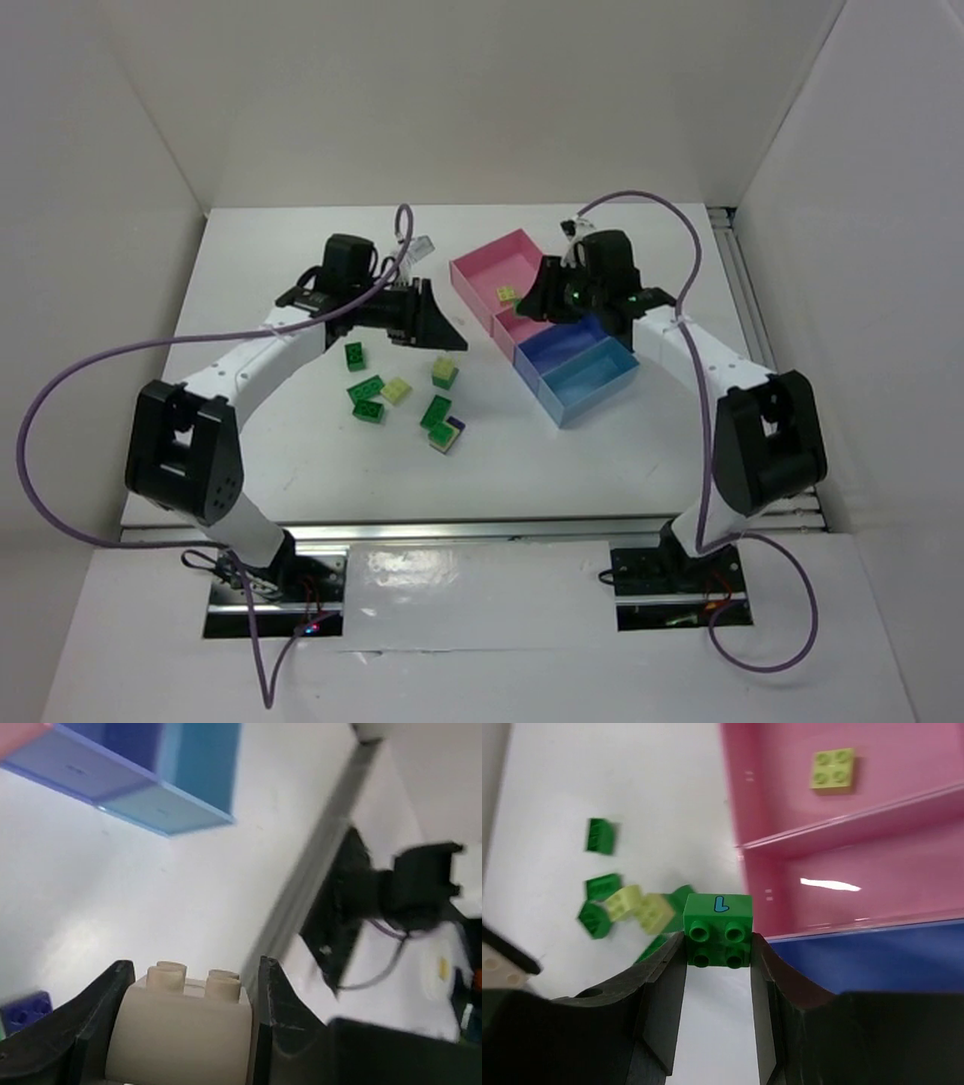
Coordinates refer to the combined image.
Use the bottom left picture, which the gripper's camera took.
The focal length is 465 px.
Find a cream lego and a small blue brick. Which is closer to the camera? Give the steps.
Cream lego: at (183, 1037), depth ≈ 10.6 cm
Small blue brick: at (26, 1011), depth ≈ 29.1 cm
Depths: 10.6 < 29.1
Answer: cream lego
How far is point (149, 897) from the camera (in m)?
0.376
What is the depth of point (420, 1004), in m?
0.792
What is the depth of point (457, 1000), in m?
0.929
